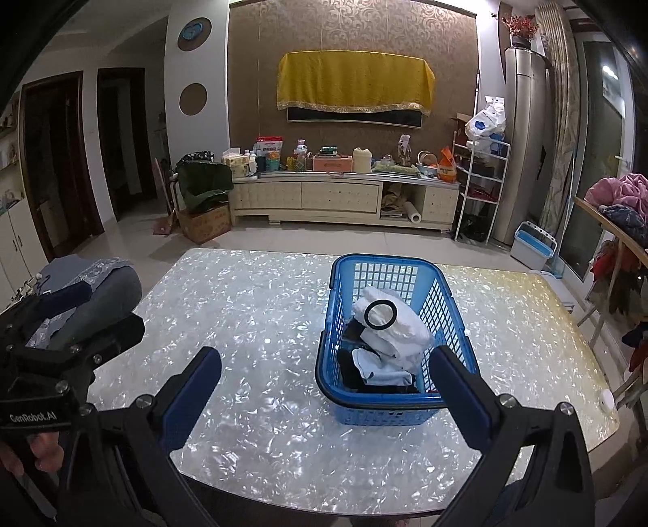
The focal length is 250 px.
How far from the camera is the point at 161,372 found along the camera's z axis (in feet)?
1.155

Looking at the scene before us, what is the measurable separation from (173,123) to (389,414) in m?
2.586

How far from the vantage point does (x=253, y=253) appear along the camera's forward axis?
68.2 cm

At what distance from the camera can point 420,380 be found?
0.349 m

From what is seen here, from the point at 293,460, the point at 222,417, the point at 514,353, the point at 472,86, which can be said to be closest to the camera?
the point at 293,460

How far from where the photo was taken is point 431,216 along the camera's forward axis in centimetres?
169.7

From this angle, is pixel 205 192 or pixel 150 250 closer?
pixel 205 192

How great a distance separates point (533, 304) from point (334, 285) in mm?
564

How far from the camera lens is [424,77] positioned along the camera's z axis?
1.300m

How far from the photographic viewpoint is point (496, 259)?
1.507 metres

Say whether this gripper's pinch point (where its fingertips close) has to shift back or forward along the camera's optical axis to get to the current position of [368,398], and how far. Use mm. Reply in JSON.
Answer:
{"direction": "forward", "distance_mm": 78}

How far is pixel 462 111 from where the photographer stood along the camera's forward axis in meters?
1.427

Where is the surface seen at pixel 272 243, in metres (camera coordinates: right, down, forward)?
(-0.355, -0.215, 1.630)

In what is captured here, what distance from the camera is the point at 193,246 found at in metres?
1.624

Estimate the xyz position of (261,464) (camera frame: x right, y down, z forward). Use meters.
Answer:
(-0.085, 0.250, 0.251)

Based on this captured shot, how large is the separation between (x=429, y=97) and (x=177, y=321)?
2.018 metres

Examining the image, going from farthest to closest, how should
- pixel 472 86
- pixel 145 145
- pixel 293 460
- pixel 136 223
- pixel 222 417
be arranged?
1. pixel 145 145
2. pixel 136 223
3. pixel 472 86
4. pixel 222 417
5. pixel 293 460

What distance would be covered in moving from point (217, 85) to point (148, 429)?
234.6cm

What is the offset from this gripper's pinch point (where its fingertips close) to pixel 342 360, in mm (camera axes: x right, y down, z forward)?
(20, 77, 190)

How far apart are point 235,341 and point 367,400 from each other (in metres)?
0.302

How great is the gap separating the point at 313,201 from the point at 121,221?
2.466 meters

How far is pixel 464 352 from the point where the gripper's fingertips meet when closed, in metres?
0.215

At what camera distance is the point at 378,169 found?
5.200ft

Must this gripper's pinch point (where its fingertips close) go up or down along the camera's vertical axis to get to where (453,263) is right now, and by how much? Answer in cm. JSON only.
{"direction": "up", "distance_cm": 11.4}

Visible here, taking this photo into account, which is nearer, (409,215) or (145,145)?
(409,215)

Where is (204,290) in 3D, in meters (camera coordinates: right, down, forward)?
(-0.291, 0.034, 0.548)

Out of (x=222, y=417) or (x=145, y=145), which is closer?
(x=222, y=417)
